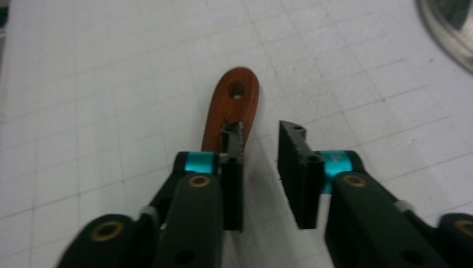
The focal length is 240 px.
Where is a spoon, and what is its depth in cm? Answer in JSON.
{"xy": [232, 108], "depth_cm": 11.8}
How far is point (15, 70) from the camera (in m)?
0.16
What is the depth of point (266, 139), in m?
0.13
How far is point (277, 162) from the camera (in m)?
0.12
